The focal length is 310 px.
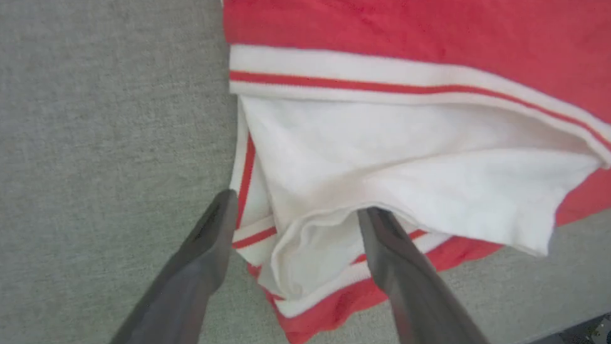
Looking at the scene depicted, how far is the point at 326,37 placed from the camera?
4.76 inches

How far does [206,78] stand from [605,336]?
57.4cm

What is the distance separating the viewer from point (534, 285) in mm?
166

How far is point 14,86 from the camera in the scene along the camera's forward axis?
113 millimetres

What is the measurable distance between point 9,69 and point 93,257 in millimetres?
84

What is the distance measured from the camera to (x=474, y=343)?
0.06 m

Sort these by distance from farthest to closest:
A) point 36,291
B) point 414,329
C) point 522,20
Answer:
point 522,20 > point 36,291 > point 414,329

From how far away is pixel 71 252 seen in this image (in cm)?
11.8

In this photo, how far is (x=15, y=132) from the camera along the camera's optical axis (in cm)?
11.3

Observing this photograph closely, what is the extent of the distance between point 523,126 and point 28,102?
0.676ft

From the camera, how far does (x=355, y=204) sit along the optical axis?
0.10 metres

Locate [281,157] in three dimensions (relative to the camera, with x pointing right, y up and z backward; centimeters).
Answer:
(-1.0, 0.6, -12.0)

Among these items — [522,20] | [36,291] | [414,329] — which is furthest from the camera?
[522,20]

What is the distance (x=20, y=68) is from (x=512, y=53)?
20.8 cm

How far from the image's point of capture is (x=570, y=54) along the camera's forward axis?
0.15 m

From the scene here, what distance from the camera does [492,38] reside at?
0.14m

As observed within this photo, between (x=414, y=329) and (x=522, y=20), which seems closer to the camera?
(x=414, y=329)

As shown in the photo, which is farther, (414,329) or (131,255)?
(131,255)

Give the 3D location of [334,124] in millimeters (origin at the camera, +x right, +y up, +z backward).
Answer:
(12, 19, -124)

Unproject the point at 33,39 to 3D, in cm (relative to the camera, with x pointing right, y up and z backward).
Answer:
(-11.1, 5.4, -11.5)

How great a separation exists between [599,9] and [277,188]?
183 millimetres

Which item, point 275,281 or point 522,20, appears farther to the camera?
point 522,20

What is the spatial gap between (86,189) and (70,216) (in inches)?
0.52
